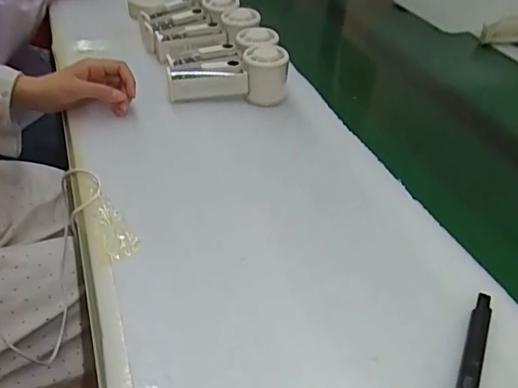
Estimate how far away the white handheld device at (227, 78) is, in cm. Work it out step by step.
Endpoints: (166, 73), (287, 73)
Actual size ≈ 15.9 cm
Apparent size = 287 − 166 = 121 px
Focal length ≈ 480 px
Depth = focal length × actual size / apparent size = 480 × 15.9 / 121 = 63.1 cm
